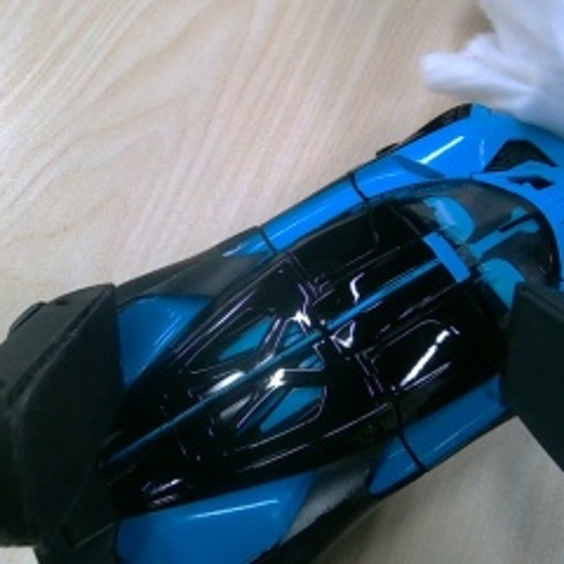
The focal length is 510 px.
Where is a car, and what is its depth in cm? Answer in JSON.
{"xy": [313, 339], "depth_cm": 9.5}
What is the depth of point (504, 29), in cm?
13.3
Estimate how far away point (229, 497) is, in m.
0.092
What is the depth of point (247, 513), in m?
0.091
